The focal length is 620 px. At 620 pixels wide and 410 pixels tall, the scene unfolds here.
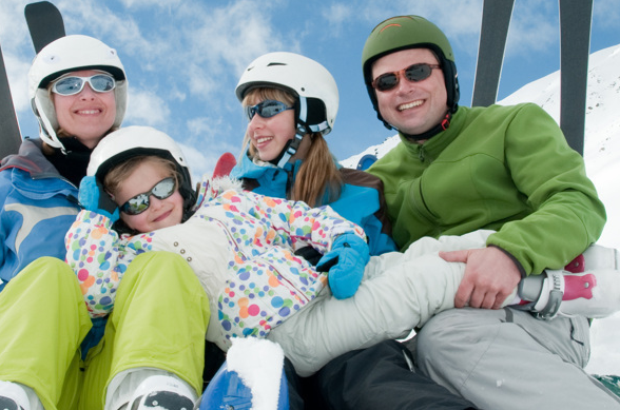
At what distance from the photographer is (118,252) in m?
2.20

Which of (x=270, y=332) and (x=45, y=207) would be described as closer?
(x=270, y=332)

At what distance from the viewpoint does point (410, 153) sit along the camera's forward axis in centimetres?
336

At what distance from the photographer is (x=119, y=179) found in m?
2.55

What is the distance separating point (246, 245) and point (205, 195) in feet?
1.23

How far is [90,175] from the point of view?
251 centimetres

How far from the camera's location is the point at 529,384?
6.37 ft

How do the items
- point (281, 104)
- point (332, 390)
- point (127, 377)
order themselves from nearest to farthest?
point (127, 377)
point (332, 390)
point (281, 104)

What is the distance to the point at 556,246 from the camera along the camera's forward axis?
2328 mm

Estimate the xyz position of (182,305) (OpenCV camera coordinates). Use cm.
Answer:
(-38, 29, 187)

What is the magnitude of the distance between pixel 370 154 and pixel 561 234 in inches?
58.7

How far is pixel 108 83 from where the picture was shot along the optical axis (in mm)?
3142

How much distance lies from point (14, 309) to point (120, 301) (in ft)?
1.04

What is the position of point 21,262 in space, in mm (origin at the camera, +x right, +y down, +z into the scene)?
(-1139, 225, 2460)

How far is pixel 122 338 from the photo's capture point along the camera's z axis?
69.2 inches

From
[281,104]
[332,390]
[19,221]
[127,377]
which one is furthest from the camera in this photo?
[281,104]

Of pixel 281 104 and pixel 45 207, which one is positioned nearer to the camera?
pixel 45 207

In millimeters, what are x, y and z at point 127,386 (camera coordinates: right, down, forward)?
(-494, 484, 1715)

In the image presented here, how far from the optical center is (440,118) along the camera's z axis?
316 centimetres

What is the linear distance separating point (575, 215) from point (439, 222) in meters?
0.75

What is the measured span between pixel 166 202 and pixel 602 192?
20.0 metres

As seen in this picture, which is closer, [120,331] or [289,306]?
[120,331]

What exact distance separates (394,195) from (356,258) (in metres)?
1.04
